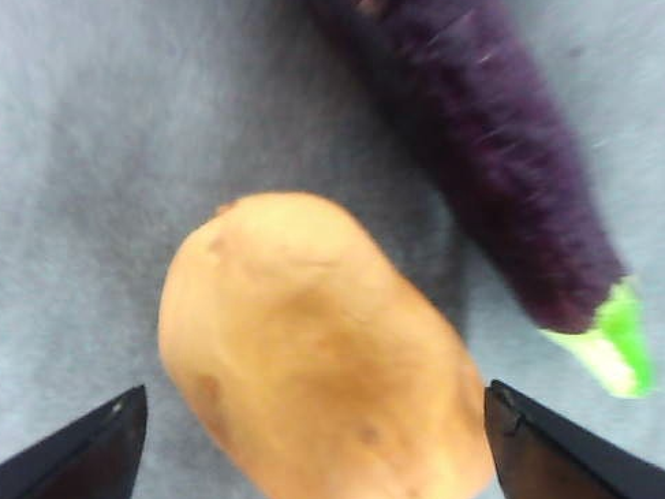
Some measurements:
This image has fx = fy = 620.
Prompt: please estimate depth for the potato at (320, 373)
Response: 12.9 cm

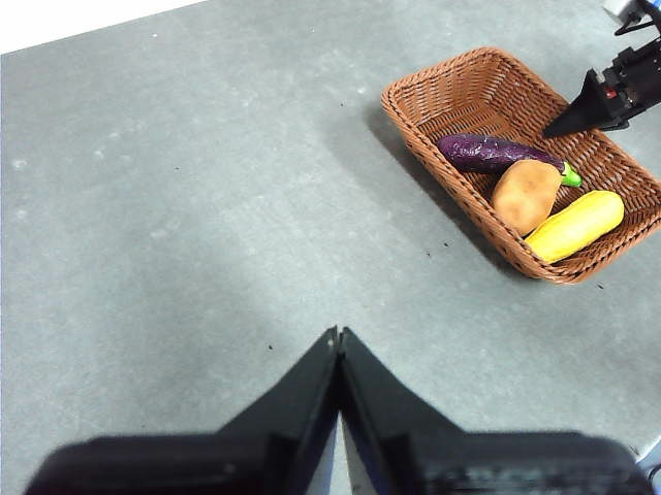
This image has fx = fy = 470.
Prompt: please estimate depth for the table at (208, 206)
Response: 50.7 cm

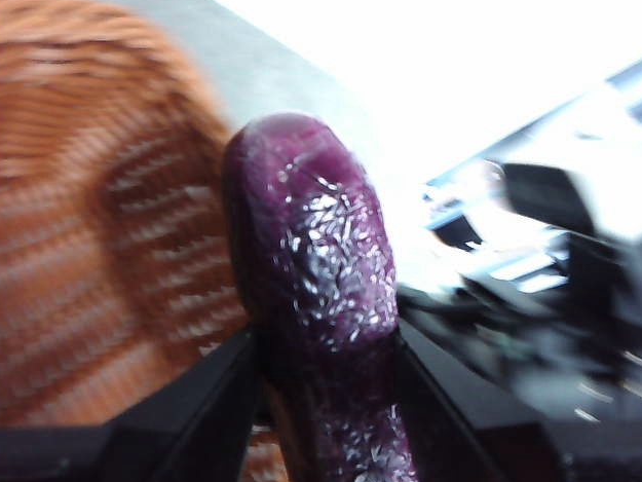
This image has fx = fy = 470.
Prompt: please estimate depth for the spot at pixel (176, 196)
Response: 23.5 cm

